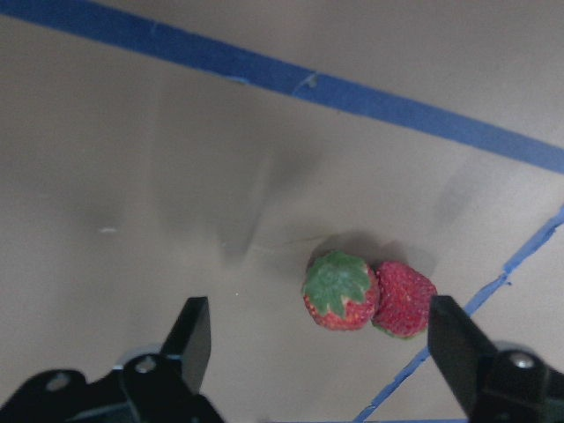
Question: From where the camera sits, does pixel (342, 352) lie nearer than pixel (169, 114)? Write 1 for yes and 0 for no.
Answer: 0

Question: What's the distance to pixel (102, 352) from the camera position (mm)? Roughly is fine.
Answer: Pixel (102, 352) lies at roughly 195 mm from the camera.

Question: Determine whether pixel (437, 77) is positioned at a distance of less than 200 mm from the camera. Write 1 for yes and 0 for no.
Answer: 1

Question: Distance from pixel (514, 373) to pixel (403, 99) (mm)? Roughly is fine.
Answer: In the real scene, pixel (403, 99) and pixel (514, 373) are separated by 85 mm, point to point.

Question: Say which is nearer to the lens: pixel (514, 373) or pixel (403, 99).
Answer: Comparing how far pixel (514, 373) and pixel (403, 99) are from the camera, the nearer is pixel (514, 373).

